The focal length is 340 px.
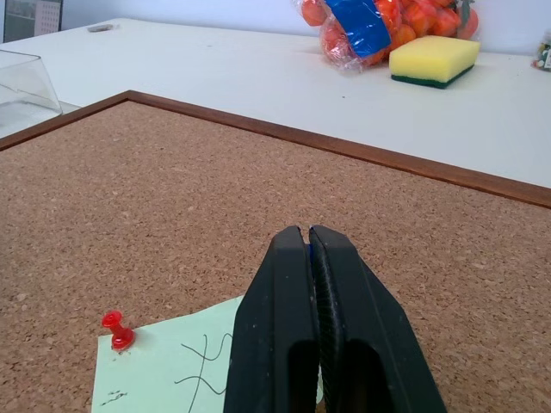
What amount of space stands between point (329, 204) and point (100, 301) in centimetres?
12.2

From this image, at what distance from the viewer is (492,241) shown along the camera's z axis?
0.160 m

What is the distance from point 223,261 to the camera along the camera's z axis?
15.8 cm

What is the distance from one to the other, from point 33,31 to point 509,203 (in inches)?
40.05

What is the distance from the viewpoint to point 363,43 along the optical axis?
38.7cm

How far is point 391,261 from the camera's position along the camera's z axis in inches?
6.05

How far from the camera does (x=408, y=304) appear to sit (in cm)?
13.5

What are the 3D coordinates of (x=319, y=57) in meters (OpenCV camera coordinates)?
(0.068, -0.199, 0.446)

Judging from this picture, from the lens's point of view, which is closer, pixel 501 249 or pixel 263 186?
pixel 501 249

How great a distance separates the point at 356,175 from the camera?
210 millimetres

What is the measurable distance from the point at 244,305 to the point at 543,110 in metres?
0.346

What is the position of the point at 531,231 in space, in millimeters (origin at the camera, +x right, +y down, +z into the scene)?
(130, 12, 164)

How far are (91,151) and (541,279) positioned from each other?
28.1 cm

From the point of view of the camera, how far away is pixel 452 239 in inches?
6.39

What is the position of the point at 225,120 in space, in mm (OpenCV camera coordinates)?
(-35, -71, 277)

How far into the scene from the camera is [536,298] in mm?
134

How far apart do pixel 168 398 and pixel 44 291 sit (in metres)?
0.081

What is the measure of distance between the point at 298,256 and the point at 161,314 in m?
0.085

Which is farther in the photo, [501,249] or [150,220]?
[150,220]

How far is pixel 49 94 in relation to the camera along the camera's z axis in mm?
333

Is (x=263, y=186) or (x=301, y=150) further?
(x=301, y=150)

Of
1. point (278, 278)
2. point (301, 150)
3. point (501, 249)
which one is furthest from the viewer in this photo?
point (301, 150)

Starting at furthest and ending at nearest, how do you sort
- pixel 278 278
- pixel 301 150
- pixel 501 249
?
1. pixel 301 150
2. pixel 501 249
3. pixel 278 278
